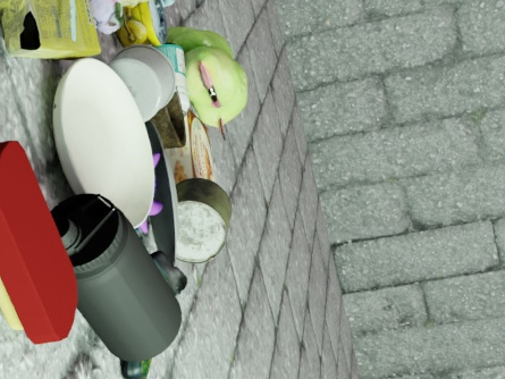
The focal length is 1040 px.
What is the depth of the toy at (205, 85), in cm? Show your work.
Edge pixels: (181, 26), (220, 130)
Physical size parallel to the image plane ≈ 16.3 cm
Apparent size = √((220 − 181)² + (130 − 26)²) = 111 px
Distance = focal length × physical size / apparent size = 1040 × 16.3 / 111 = 152.7 cm
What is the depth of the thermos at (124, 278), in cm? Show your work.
Edge pixels: (60, 202), (162, 352)
Physical size parallel to the image plane ≈ 17.0 cm
Apparent size = √((162 − 60)² + (352 − 202)²) = 181 px
Distance = focal length × physical size / apparent size = 1040 × 17.0 / 181 = 97.7 cm
